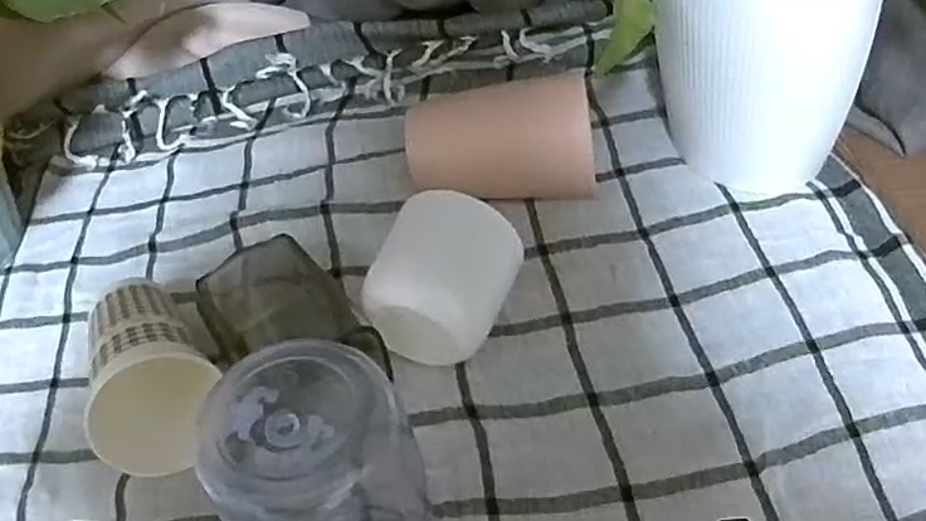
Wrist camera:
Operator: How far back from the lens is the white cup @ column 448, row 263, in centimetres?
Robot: about 35.6 centimetres
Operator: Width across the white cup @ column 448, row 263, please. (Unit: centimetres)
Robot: about 6.2 centimetres
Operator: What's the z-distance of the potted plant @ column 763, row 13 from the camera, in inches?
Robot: about 13.1 inches
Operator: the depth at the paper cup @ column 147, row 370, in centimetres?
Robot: about 33.2 centimetres
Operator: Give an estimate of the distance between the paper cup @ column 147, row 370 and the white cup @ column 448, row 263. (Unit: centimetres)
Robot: about 14.5 centimetres
